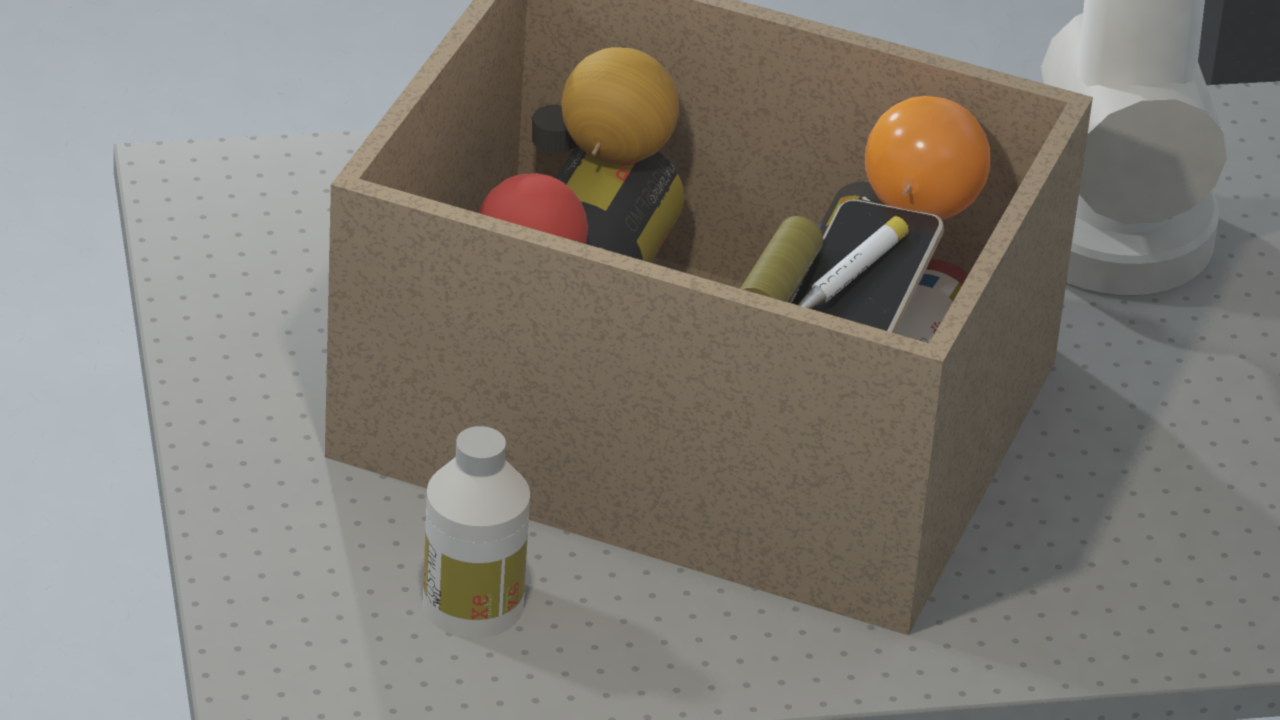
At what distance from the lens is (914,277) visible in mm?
3037

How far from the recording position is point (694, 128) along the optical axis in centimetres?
320.8

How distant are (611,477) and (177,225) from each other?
1.420 feet

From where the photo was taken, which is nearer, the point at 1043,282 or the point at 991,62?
the point at 1043,282

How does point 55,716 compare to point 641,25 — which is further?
point 55,716

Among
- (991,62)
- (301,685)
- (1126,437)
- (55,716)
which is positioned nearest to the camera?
(301,685)

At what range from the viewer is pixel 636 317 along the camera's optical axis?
293.6cm

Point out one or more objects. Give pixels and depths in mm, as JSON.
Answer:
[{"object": "cap", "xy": [551, 130], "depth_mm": 3175}, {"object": "cylinder", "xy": [785, 259], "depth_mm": 3020}]

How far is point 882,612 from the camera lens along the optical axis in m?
3.001

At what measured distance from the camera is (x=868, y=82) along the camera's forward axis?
3.132 m

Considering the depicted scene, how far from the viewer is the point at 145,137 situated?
460.0 cm

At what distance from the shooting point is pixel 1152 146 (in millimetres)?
3218

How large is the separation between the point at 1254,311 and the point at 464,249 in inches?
24.42

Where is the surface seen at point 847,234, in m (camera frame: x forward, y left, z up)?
(3.071, -0.132, 0.080)

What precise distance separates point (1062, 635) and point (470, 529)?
1.261ft

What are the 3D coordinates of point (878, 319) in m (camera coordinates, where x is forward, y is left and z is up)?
(3.021, -0.150, 0.025)

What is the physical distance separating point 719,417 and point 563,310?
0.382 ft

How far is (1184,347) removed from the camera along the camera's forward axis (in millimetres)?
3247
